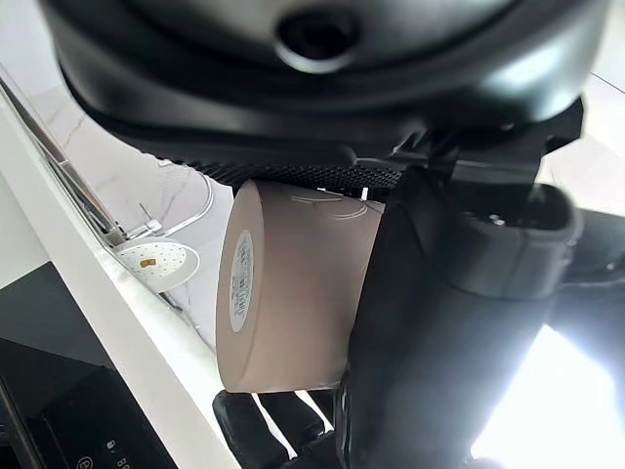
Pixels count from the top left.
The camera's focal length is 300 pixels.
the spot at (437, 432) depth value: 7.3 centimeters
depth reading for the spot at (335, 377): 9.0 centimeters
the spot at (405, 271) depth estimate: 6.3 centimeters
